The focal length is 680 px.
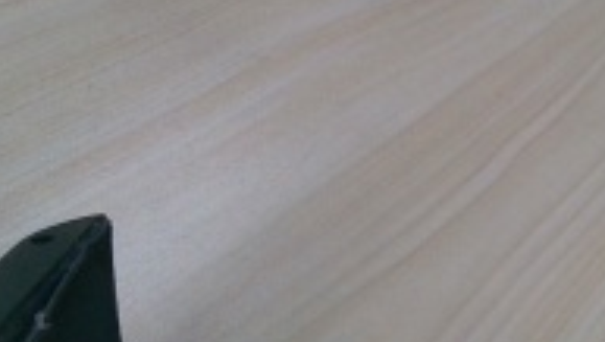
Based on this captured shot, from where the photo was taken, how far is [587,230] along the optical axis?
0.20 metres

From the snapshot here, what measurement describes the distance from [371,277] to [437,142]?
0.164 feet

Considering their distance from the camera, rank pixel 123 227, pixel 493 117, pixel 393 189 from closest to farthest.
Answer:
pixel 123 227 < pixel 393 189 < pixel 493 117

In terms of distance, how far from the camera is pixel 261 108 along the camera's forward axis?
0.18 m

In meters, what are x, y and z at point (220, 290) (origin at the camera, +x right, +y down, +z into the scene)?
(-0.018, 0.027, 0.150)

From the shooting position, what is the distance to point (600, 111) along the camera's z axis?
226 mm

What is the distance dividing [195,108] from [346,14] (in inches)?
2.47

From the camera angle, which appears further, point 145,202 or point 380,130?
point 380,130

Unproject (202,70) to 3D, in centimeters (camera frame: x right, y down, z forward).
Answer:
(-2.6, -2.6, 18.0)

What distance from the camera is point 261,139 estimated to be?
175 mm

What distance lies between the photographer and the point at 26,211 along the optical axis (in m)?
0.14

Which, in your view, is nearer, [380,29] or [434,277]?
[434,277]

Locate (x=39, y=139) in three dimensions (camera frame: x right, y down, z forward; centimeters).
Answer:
(-6.0, -0.7, 15.5)

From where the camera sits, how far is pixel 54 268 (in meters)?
0.08

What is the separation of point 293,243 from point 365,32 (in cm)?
7.7

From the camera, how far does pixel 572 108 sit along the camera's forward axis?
0.729ft

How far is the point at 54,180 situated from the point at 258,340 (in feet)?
0.19

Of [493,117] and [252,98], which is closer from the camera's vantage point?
[252,98]

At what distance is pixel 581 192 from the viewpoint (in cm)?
20.3

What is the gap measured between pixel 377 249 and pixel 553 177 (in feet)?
0.22

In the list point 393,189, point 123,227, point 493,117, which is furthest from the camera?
point 493,117

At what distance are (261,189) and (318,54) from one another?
50mm

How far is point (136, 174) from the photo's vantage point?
0.519 feet
